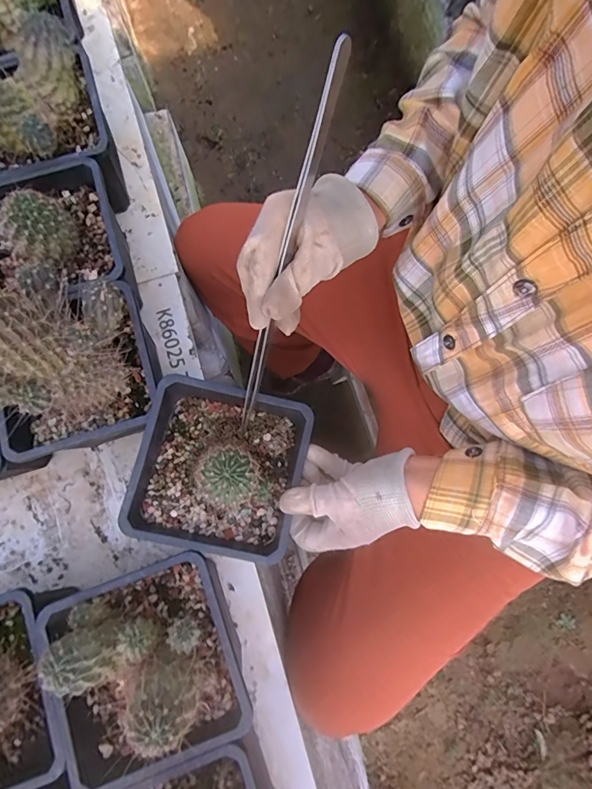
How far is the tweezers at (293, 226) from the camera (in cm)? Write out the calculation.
Edges: (345, 34), (243, 422)
Physical size across the view ≈ 28.7 cm
Apparent size = √((345 - 243)² + (422 - 34)²) = 401 px
Focal length ≈ 410 px
Distance from the camera = focal length × physical size / apparent size = 410 × 28.7 / 401 = 29.3 cm
